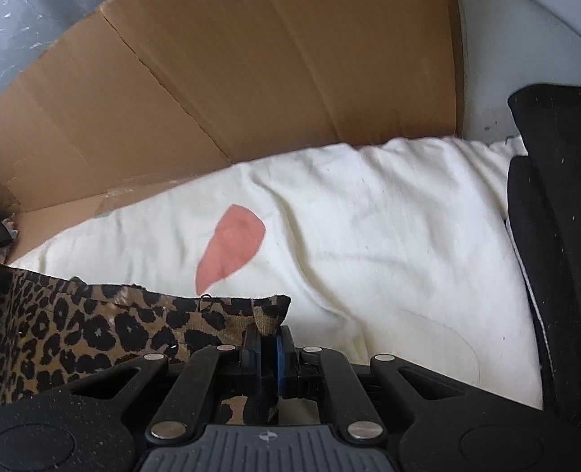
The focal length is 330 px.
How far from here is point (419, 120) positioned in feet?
0.836

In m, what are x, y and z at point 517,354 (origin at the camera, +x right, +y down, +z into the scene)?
(0.125, 0.062, 0.139)

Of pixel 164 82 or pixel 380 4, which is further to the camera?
pixel 164 82

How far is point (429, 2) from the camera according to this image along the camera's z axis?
0.158 m

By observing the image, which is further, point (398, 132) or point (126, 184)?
point (126, 184)

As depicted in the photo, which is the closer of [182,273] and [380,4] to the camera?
[380,4]

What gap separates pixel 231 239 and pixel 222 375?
185 mm

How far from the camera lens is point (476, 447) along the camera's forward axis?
0.147 ft

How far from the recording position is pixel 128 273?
28.7 centimetres

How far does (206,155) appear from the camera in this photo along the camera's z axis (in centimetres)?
33.6

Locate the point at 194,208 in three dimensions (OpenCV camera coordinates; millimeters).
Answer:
(-91, -26, 302)

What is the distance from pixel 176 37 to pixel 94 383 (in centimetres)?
23.3

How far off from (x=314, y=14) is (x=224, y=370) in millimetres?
210

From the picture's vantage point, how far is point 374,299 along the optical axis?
19.4cm

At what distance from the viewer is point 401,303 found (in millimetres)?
186

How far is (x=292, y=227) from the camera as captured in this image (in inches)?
9.71

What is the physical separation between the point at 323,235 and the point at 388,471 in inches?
7.58

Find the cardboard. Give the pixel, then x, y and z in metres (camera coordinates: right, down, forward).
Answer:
[228, 61], at (-0.045, -0.135, 0.226)
